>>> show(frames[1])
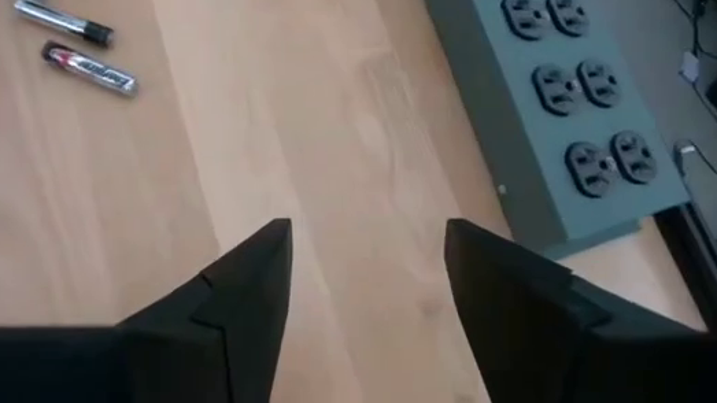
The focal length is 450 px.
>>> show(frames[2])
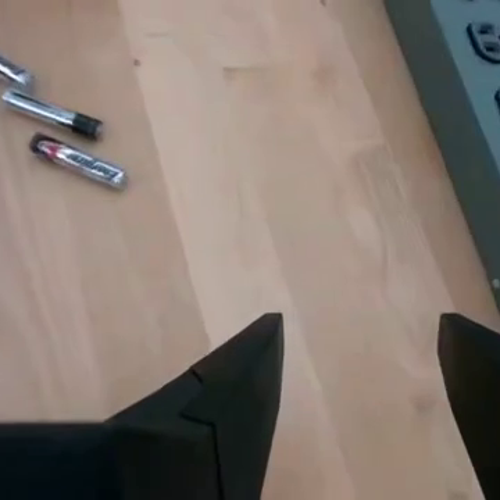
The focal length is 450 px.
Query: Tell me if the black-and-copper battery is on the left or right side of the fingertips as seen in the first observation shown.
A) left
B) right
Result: A
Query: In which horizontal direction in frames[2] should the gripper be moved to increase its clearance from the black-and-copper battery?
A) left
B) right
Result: B
